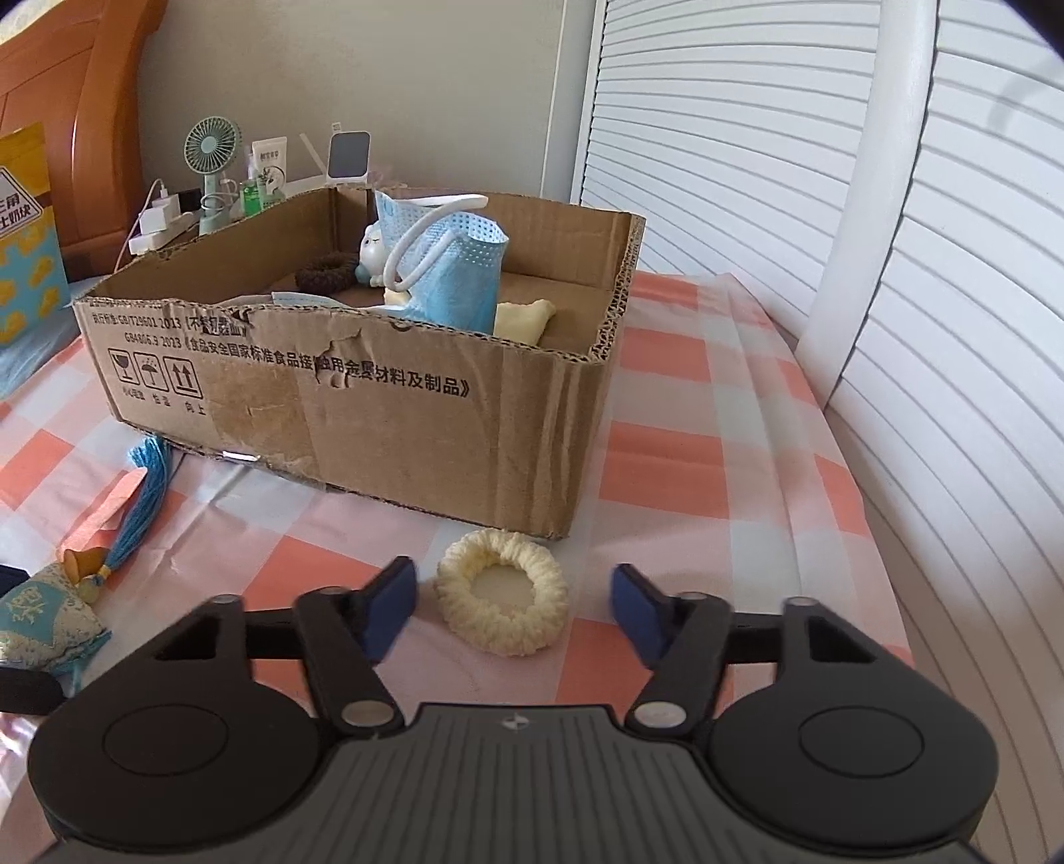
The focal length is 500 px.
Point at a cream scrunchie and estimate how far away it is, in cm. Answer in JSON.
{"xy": [519, 634], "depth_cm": 14.1}
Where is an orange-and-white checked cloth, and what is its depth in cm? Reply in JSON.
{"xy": [718, 481], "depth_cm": 20.8}
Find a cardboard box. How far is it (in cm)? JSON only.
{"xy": [471, 427], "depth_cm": 14.9}
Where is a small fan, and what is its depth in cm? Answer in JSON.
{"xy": [212, 142], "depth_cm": 57.1}
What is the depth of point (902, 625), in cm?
14.4
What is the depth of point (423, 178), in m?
0.87
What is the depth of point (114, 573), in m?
0.14
